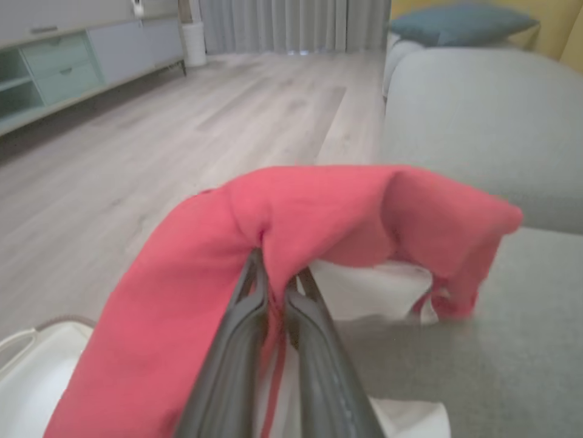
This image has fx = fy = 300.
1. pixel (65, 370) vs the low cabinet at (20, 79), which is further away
The low cabinet at (20, 79).
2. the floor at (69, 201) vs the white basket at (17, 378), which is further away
The floor.
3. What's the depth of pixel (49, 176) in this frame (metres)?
Somewhere near 1.259 metres.
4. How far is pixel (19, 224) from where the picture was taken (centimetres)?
I'd estimate 98.2 centimetres.
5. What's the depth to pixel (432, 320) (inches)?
9.0 inches from the camera.
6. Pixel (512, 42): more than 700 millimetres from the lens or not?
Yes.
